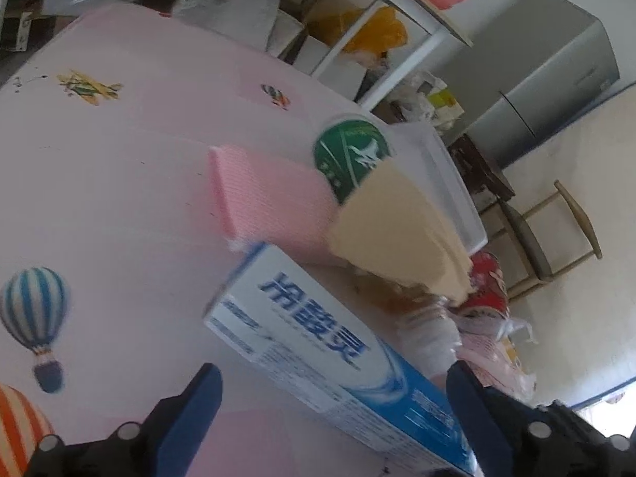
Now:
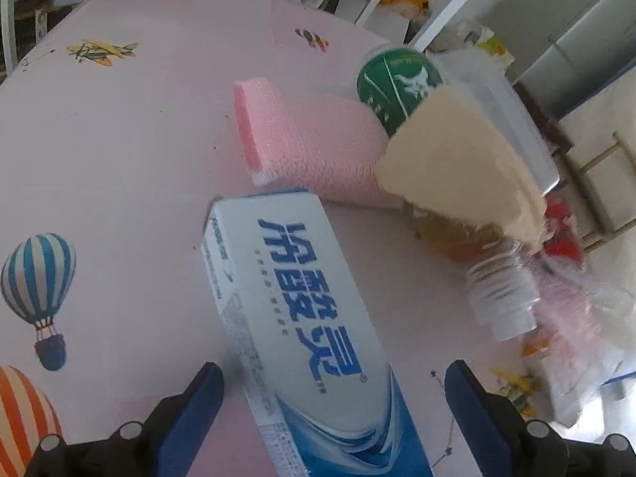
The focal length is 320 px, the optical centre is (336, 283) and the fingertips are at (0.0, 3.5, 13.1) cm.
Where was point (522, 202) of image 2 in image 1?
[447, 263]
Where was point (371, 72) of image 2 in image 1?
[328, 140]
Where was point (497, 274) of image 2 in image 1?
[424, 323]
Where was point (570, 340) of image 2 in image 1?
[495, 376]
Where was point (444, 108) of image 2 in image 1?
[387, 181]
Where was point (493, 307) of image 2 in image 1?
[421, 351]
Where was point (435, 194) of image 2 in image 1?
[373, 258]
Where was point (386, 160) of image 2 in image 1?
[336, 229]
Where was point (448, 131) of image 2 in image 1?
[388, 203]
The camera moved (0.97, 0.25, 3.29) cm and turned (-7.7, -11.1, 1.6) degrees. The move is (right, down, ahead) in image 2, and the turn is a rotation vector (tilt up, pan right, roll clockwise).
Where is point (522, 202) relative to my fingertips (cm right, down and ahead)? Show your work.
In image 1: (447, 263)
Lens distortion: too large to triangulate
Estimated depth ≈ 14.2 cm
Right of the camera ≈ 9.7 cm
Down from the camera ≈ -4.2 cm
From the fingertips = (right, down, depth) - fingertips = (9.7, -4.2, 14.2) - (0.0, 3.5, 13.1) = (9.7, -7.7, 1.1) cm
Would the fingertips close on that exact spot? no
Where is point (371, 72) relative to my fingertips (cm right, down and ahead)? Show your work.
In image 1: (328, 140)
Lens distortion: too large to triangulate
Estimated depth ≈ 19.9 cm
Right of the camera ≈ 2.6 cm
Down from the camera ≈ -15.7 cm
From the fingertips = (right, down, depth) - fingertips = (2.6, -15.7, 19.9) - (0.0, 3.5, 13.1) = (2.6, -19.2, 6.8) cm
Would the fingertips close on that exact spot? no
